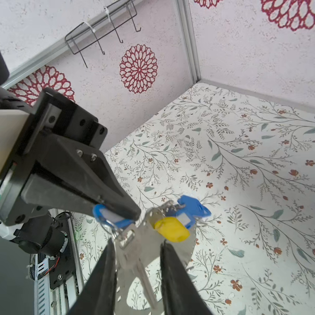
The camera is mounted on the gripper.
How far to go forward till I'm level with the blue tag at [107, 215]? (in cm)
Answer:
2.8 centimetres.
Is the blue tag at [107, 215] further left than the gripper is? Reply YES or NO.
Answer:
YES.
